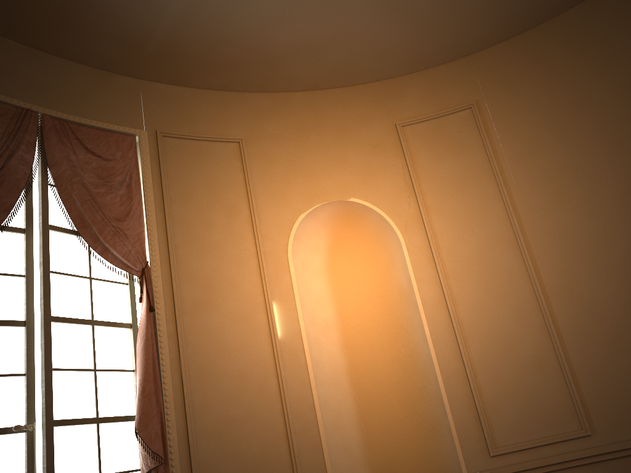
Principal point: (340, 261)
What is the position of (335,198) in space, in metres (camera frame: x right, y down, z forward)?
(-0.04, -0.52, 4.52)

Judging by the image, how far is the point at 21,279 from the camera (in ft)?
11.1

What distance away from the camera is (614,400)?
379cm

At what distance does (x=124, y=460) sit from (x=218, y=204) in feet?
6.25

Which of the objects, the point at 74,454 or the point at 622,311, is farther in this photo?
the point at 622,311

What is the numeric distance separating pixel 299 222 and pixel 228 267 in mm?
704

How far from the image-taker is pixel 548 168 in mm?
4376

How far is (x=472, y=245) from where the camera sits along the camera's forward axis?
172 inches

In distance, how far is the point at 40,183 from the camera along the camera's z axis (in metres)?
3.58

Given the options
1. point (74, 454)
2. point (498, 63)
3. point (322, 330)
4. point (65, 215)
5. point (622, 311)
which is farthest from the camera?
point (498, 63)

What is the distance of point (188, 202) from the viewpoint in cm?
410

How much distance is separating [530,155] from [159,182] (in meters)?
2.94

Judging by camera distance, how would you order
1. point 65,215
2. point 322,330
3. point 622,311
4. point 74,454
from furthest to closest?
point 322,330 > point 622,311 > point 65,215 > point 74,454

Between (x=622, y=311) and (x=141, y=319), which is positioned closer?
(x=141, y=319)

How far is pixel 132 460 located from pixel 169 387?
1.61ft

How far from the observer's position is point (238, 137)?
450cm

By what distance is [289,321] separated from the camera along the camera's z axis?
4.03 m

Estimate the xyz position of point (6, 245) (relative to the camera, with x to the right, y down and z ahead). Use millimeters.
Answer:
(-2080, -101, 3401)

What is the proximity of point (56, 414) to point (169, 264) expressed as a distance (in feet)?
3.90

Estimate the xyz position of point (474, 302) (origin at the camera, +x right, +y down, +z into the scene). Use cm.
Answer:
(103, 32, 421)

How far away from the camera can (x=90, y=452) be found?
10.5 feet

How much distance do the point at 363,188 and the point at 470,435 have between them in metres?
2.11

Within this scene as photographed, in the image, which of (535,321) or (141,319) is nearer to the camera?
(141,319)
